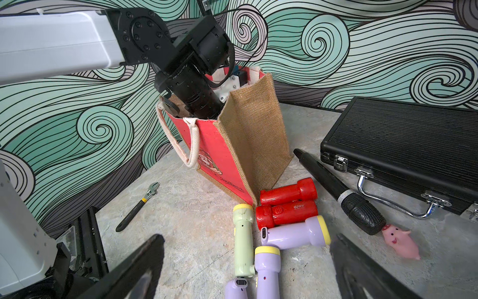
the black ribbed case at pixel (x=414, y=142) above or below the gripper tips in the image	Above
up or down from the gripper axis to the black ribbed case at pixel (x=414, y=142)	Down
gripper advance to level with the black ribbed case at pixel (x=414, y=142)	9.3 inches
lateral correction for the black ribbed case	Right
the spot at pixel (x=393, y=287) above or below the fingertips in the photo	Below
